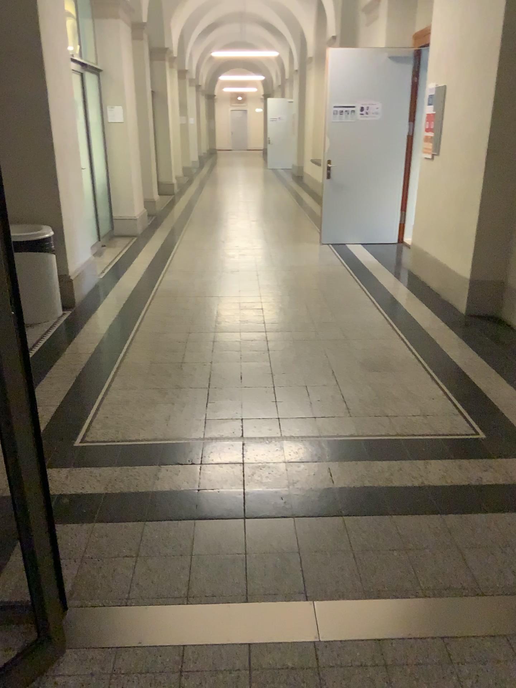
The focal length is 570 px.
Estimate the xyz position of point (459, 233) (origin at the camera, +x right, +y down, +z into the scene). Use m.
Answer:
(1.75, -0.89, 4.92)

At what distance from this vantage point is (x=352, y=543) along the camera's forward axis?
217 cm

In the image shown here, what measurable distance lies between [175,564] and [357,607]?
2.16 ft

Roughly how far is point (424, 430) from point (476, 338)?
5.21 ft

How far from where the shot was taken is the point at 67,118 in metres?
4.74

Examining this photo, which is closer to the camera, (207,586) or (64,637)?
(64,637)

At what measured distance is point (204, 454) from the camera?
2.76 metres

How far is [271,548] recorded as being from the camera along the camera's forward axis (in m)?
2.14

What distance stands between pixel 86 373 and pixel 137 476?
1251 millimetres

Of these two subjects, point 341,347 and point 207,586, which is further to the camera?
point 341,347

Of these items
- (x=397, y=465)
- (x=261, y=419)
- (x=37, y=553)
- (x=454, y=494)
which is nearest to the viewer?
(x=37, y=553)

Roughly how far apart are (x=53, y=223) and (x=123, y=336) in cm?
123

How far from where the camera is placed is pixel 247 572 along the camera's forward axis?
6.64ft

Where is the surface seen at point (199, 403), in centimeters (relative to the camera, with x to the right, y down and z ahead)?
(-33, 38, 327)

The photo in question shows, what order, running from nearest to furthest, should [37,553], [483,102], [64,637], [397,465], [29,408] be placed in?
[29,408]
[37,553]
[64,637]
[397,465]
[483,102]

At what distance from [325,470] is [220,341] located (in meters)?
1.77

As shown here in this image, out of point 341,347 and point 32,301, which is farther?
point 341,347

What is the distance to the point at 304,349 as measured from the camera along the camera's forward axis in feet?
13.3

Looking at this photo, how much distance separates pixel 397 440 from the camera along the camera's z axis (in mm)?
2879

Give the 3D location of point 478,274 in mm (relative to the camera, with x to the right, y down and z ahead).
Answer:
(1794, -505, 4613)

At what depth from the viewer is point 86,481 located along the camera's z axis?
255cm

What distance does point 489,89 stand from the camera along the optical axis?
4285 mm

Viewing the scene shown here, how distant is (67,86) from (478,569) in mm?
4610
